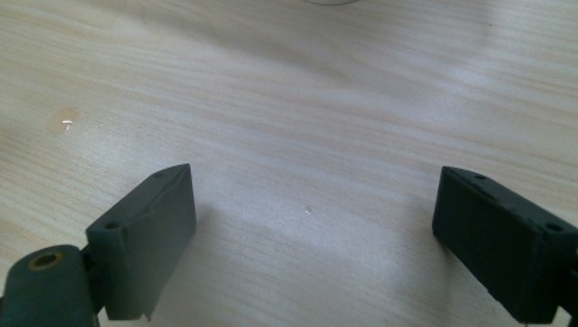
**Question:** From where this photo was taken, how far away is pixel <533, 239>?
**Answer:** Close to 6.1 centimetres.

**Question:** I need the actual distance from pixel <120, 164> to pixel <551, 203>, not the on-screen one.
**Answer:** About 16.7 centimetres.

**Question:** does the camera sit more than 20 centimetres from pixel <265, 232>
(Y/N)
**Answer:** N

**Question:** Is pixel <551, 203> set back farther from the camera than pixel <62, 101>? (Y/N)
**Answer:** N

